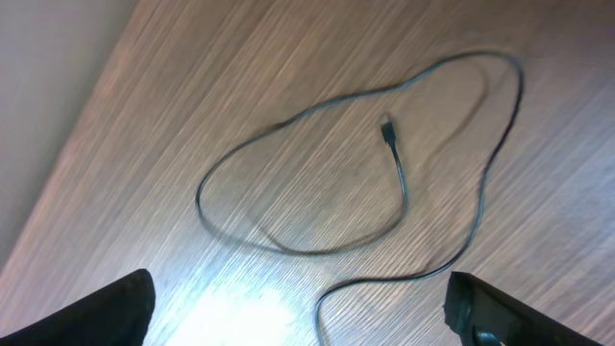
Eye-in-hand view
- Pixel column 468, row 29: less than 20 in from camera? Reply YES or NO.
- YES
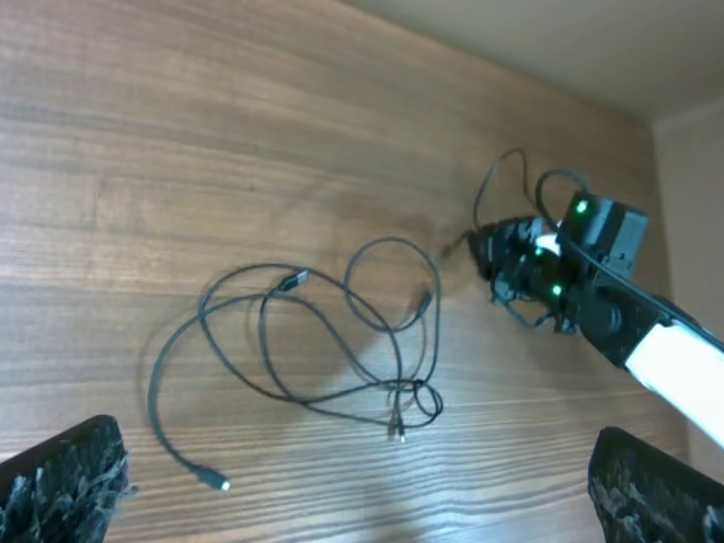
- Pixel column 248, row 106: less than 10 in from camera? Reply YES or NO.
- NO
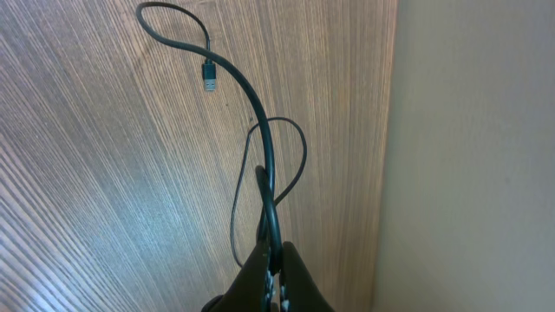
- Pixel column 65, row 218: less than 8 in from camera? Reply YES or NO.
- NO
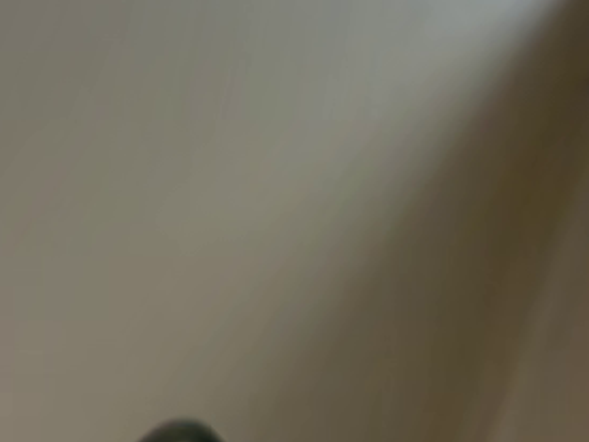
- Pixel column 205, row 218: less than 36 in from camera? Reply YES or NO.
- YES
